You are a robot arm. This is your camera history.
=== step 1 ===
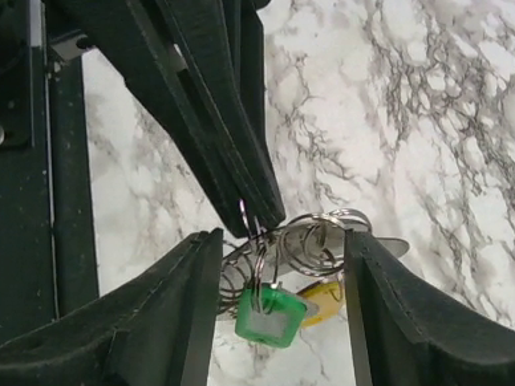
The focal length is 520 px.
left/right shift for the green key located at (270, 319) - left by 0.3 cm
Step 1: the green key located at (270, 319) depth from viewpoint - 16.1 cm
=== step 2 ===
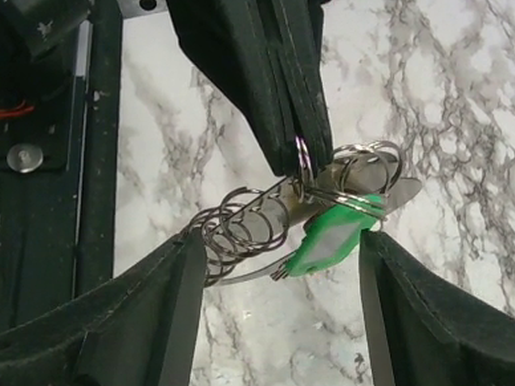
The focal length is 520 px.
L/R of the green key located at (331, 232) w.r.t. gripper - right
